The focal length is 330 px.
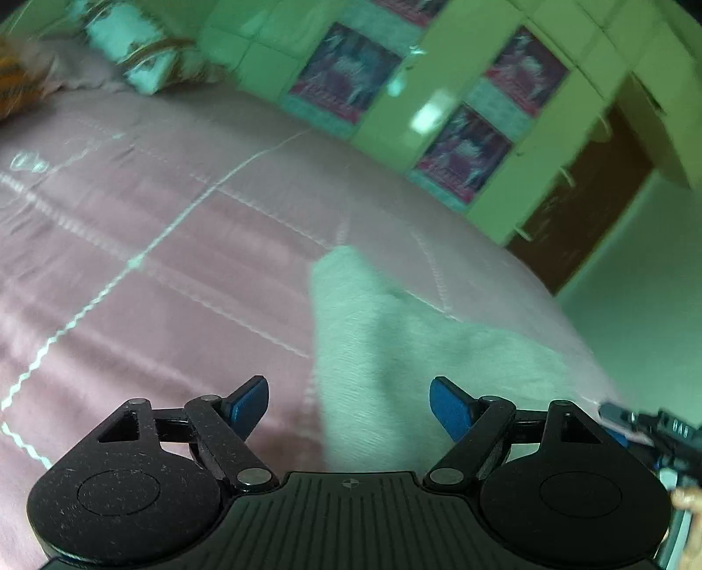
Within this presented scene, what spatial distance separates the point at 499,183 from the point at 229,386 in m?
1.886

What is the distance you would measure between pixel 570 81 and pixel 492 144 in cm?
68.5

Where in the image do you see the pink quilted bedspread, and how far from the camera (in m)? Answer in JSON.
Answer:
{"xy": [154, 263], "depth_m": 0.214}

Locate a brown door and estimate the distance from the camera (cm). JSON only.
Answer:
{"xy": [579, 211], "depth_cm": 216.6}

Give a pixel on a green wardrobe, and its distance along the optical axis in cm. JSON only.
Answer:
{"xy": [439, 66], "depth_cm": 128.6}

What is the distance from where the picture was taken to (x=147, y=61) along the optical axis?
1.348 ft

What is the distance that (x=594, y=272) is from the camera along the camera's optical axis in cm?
240.7

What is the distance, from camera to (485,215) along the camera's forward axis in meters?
1.787

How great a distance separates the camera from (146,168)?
0.287 meters

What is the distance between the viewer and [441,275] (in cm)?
52.0

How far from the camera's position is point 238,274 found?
257 mm

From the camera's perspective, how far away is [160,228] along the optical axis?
24.2 centimetres

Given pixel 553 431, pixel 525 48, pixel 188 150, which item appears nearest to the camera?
pixel 553 431

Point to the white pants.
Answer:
(395, 333)

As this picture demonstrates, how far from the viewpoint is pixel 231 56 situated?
1.231m

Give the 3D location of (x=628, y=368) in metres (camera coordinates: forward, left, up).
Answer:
(1.773, -2.092, -0.520)

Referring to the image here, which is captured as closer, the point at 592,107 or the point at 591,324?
the point at 592,107

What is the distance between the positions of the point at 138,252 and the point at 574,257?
3134 mm

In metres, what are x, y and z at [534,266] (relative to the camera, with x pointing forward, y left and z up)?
(2.502, -1.582, 0.287)

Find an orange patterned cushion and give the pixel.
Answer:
[13, 83]

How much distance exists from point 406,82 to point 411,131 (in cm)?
26.7

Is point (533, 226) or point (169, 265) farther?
point (533, 226)
